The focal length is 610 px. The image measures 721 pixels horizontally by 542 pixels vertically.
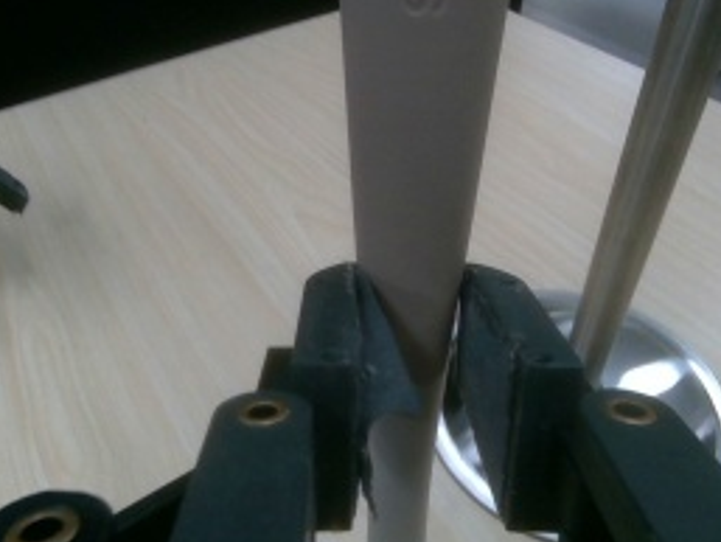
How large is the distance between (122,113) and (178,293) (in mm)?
237

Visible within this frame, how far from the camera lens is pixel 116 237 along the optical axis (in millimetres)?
407

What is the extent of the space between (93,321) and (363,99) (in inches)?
12.67

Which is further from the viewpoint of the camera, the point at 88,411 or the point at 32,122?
the point at 32,122

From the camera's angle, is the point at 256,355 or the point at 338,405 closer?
the point at 338,405

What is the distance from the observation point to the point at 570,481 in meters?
0.074

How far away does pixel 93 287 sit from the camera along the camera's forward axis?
0.374m

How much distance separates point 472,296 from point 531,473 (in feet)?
0.090

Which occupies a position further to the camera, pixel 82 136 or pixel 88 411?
pixel 82 136

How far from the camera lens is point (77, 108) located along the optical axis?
0.532 m

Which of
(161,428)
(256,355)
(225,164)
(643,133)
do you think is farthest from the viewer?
(225,164)

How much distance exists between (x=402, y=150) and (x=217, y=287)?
0.304 metres

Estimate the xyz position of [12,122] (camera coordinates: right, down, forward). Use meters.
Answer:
(-0.302, -0.129, 0.523)

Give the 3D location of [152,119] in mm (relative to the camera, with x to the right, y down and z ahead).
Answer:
(-176, -128, 513)

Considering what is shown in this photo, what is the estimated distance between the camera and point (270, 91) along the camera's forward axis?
1.761ft

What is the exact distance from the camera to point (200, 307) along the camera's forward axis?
1.174 feet

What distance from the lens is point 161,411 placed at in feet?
1.011

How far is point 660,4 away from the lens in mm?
2218

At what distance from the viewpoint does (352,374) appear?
0.072 metres

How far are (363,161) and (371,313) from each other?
2.3 centimetres

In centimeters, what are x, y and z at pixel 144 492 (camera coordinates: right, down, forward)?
(-9.9, 10.2, 27.7)

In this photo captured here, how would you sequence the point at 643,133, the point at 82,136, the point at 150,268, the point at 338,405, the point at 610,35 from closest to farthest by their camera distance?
the point at 338,405
the point at 643,133
the point at 150,268
the point at 82,136
the point at 610,35

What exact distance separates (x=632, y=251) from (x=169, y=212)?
308mm
